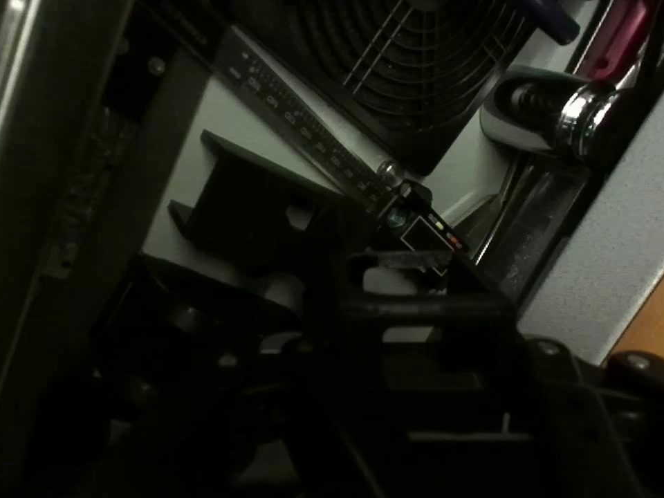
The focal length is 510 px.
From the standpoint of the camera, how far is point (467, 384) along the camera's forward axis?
0.428 ft

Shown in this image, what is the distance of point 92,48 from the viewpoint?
10.6cm

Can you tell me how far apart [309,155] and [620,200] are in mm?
120

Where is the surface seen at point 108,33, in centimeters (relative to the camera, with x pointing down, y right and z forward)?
(-4.6, -4.8, 10.6)

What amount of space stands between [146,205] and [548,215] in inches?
8.47

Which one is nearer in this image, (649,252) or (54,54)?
(54,54)

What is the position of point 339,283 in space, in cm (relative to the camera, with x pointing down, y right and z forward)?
(1.0, 0.2, 14.3)

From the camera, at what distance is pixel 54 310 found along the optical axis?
0.642ft

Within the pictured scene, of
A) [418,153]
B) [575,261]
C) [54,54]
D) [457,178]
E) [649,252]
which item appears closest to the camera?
[54,54]

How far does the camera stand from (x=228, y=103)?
0.642 ft

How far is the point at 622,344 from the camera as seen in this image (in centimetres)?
17.8

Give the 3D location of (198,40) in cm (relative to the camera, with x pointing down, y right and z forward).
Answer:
(-7.4, -4.7, 17.8)

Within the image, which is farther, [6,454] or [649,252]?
[6,454]

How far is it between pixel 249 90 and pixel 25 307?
0.114 meters

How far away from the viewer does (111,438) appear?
0.228 metres

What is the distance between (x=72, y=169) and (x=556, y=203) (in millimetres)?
253

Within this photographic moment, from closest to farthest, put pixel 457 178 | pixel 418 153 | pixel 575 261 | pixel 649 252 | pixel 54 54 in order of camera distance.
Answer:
1. pixel 54 54
2. pixel 649 252
3. pixel 575 261
4. pixel 418 153
5. pixel 457 178

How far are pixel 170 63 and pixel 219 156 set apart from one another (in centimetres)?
3.4

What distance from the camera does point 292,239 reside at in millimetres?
199

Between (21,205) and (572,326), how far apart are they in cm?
18.2

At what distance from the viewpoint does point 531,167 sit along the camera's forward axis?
283 millimetres

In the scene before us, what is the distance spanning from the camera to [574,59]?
0.267 metres

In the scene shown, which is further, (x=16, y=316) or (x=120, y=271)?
(x=120, y=271)
